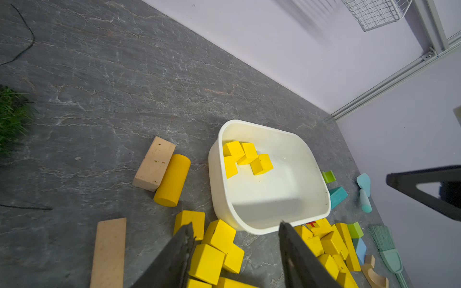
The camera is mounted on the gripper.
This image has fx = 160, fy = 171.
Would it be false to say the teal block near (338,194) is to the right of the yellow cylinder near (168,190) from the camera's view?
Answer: No.
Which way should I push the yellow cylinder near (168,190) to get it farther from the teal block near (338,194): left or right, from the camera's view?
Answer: Left.
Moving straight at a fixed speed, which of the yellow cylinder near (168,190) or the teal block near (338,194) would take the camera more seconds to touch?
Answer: The teal block.
